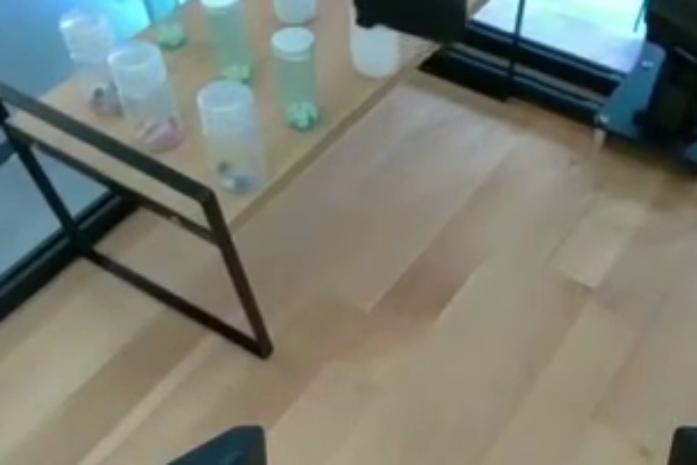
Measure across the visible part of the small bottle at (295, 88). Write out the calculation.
Physical size ~ 6.5 cm
Edge pixels: (292, 28), (298, 129)
Size in the image = sqrt((298 - 292)**2 + (129 - 28)**2) = 101 px
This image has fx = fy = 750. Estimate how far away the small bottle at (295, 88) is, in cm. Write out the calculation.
Distance = focal length * physical size / size in the image = 750 * 6.5 / 101 = 48.3 cm
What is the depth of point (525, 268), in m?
0.624
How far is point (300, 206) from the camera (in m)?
0.667
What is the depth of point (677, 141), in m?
0.688
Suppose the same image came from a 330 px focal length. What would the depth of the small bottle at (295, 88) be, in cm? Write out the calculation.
Distance = focal length * physical size / size in the image = 330 * 6.5 / 101 = 21.2 cm
